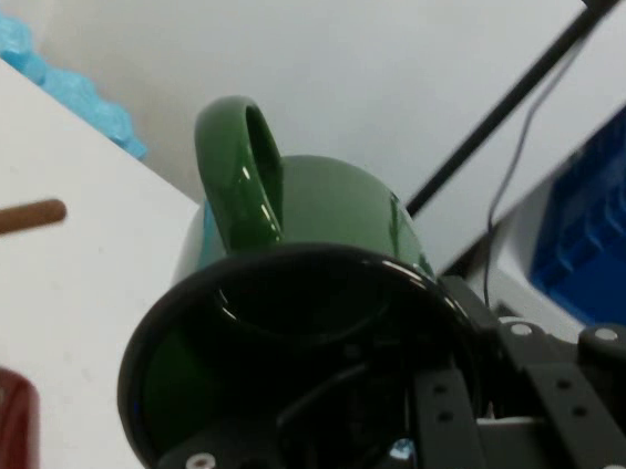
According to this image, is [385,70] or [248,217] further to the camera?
[385,70]

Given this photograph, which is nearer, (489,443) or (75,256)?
(489,443)

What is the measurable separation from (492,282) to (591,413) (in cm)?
96.2

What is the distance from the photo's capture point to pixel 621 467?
0.094 metres

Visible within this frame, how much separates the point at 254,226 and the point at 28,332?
0.440m

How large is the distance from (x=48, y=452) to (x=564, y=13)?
0.734 metres

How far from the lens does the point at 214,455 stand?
0.374ft

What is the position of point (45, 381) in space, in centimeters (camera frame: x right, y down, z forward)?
(-19.6, 10.8, 50.3)

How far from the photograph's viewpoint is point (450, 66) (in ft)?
2.957

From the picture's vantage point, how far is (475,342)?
0.493ft

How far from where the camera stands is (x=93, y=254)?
598 millimetres

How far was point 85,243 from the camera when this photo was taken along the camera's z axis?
60.1 cm

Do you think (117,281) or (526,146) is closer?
(117,281)

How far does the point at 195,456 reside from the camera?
0.114 m

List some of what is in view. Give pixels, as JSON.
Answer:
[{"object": "brown peg", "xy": [18, 218]}, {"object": "green mug", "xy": [307, 303]}]

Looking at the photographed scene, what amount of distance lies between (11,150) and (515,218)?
2.683 feet

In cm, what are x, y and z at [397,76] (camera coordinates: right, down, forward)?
(11.7, -21.9, 92.7)

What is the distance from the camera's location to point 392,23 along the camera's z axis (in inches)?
34.82
